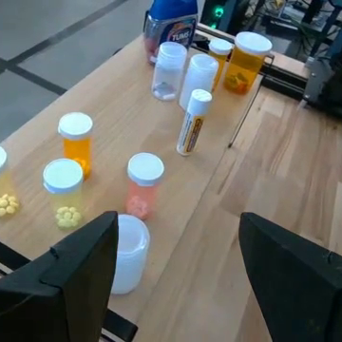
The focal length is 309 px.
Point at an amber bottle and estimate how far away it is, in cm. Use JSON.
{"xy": [242, 62], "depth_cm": 38.3}
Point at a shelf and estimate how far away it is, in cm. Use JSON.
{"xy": [122, 104], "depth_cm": 36.2}
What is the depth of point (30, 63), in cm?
209.1
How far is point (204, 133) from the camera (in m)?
0.351
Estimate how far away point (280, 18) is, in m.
2.556
